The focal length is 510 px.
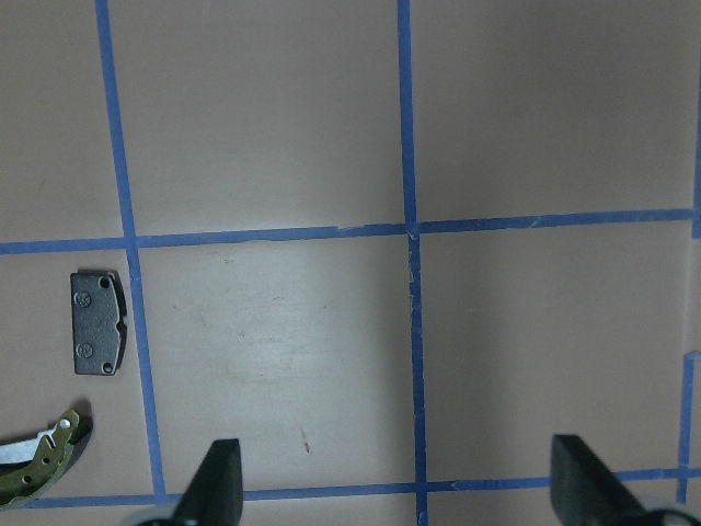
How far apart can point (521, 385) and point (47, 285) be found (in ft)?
1.389

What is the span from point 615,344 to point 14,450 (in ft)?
1.761

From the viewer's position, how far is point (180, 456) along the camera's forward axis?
46.2 cm

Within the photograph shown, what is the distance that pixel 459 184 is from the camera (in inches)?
16.70

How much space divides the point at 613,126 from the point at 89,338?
0.474 metres

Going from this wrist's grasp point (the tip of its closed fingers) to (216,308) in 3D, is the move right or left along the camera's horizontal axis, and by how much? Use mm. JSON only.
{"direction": "left", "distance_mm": 131}

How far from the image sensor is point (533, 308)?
440 millimetres

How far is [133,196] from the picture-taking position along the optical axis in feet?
1.399

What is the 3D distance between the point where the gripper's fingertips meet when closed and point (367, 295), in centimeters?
28.0

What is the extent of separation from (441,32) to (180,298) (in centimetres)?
31.0

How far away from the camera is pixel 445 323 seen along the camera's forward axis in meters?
0.443

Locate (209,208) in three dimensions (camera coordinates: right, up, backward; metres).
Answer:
(-0.121, 0.047, -0.428)

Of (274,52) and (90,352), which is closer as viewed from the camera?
(274,52)

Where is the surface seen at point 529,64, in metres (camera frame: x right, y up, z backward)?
(0.142, 0.162, -0.409)

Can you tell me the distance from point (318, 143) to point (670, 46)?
0.967ft

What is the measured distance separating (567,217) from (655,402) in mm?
188

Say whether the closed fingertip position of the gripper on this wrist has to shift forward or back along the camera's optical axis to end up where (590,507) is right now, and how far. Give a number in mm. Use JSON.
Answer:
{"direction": "back", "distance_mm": 40}

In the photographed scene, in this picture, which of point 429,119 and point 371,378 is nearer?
point 429,119

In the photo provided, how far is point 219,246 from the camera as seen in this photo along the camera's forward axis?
0.433m

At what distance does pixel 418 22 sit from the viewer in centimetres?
40.5

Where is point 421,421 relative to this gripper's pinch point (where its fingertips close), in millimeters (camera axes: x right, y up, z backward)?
(48, -83, -296)

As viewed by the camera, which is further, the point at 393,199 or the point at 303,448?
the point at 303,448

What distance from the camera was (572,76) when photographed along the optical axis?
0.411 metres

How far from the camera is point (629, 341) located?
0.445 metres

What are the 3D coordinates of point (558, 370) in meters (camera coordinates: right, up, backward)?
(0.181, -0.094, -0.449)
